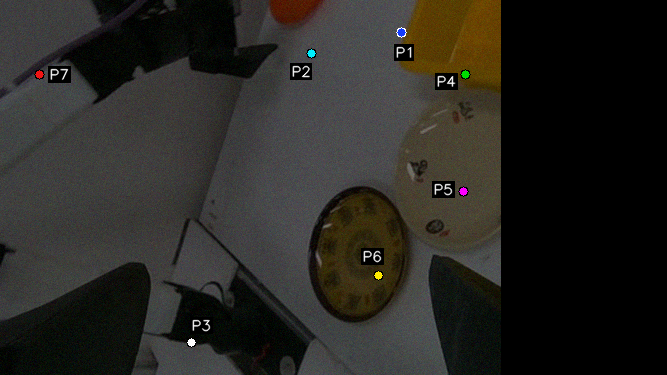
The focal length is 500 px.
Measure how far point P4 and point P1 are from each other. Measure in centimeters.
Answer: about 17.4 centimetres
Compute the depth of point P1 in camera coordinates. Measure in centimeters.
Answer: about 55.5 centimetres
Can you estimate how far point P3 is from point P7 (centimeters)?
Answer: about 33.8 centimetres
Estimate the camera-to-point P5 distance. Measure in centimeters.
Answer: about 44.6 centimetres
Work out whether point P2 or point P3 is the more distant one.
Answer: point P2
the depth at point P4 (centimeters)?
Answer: about 40.2 centimetres
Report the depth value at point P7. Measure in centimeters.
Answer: about 50.0 centimetres
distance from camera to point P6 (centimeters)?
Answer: about 51.6 centimetres
